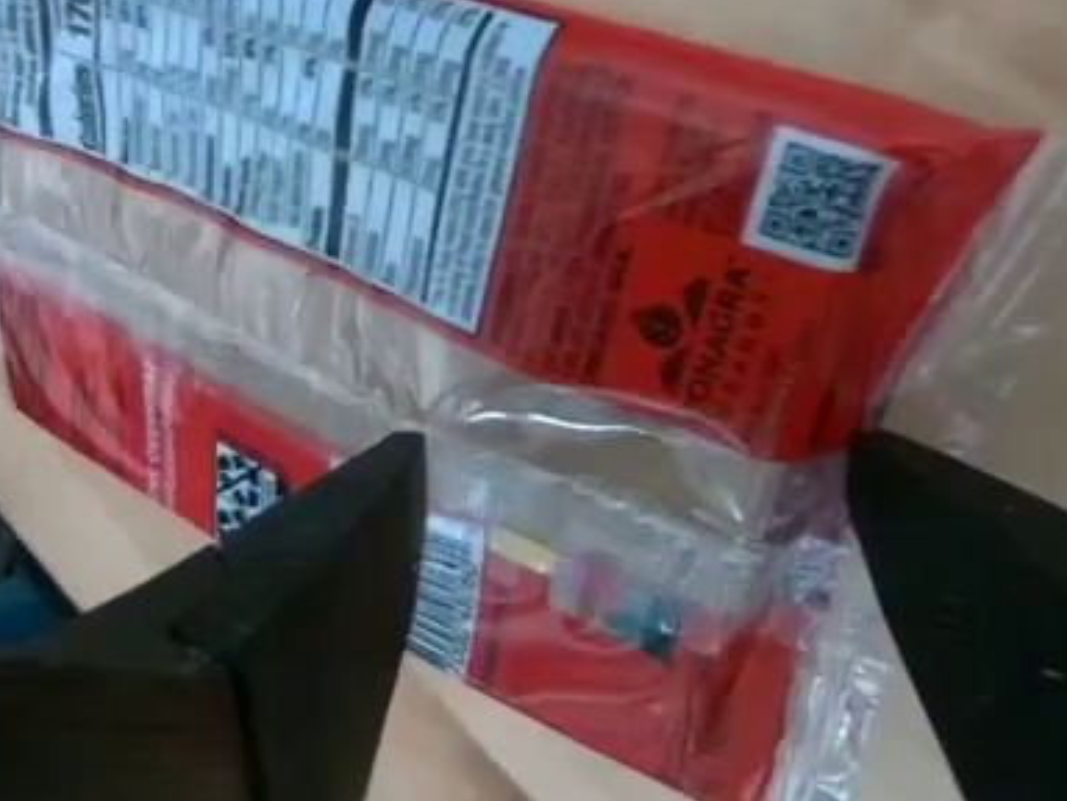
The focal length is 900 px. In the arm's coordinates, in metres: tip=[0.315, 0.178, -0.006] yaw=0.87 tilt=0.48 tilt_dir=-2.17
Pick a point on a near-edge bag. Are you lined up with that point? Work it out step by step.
Near-edge bag: pixel (468, 335)
Spot straight below the gripper: (640, 464)
Offset right in the image ≈ -0.021 m
Offset up in the image ≈ 0.014 m
Image right, in the arm's axes = (cos(yaw), sin(yaw)) = (cos(0.87), sin(0.87)) = (0.645, 0.764)
Image up, in the arm's axes = (-sin(yaw), cos(yaw)) = (-0.764, 0.645)
Move = offset right * image right + offset up * image up = -0.021 * (0.645, 0.764) + 0.014 * (-0.764, 0.645) = (-0.024, -0.007) m
Target = tip + move = (0.315, 0.178) + (-0.024, -0.007) = (0.291, 0.171) m
Length of the move = sqrt((-0.024)^2 + (-0.007)^2) = 0.025 m
Lined up (within 0.02 m)? 0.025 >= 0.02, so no
